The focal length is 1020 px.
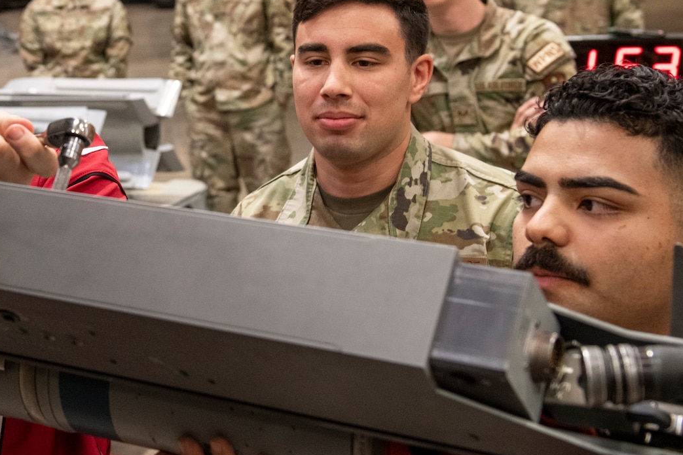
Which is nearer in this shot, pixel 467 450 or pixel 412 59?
pixel 467 450

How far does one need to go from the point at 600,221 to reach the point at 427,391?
0.61 metres

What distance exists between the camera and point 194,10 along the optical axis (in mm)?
6636

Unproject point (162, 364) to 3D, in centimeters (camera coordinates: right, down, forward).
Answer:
(-20, 15, 111)

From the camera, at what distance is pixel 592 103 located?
1.61m

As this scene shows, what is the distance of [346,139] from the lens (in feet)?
7.57

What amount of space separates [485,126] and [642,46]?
65 cm

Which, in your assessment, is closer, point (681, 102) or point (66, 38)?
point (681, 102)

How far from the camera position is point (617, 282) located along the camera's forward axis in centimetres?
144

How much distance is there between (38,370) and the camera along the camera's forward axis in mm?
1260

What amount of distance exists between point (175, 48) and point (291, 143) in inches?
91.2

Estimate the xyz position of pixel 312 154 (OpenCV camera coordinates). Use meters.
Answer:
(-0.07, -0.18, 2.50)

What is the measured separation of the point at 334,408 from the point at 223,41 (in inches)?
222

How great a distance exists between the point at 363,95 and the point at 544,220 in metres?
0.94

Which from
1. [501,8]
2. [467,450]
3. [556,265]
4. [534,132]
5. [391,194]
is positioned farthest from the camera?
[501,8]

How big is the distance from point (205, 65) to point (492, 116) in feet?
9.63

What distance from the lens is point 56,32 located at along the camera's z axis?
726cm

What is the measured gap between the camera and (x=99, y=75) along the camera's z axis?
24.0 feet

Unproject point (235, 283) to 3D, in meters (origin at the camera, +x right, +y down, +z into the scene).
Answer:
(-0.10, 0.05, 1.00)

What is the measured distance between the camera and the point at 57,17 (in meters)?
7.29

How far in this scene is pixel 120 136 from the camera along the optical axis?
4564mm

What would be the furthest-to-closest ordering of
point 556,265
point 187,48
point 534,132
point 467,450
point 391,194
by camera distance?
point 187,48, point 391,194, point 534,132, point 556,265, point 467,450

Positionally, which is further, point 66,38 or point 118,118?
point 66,38
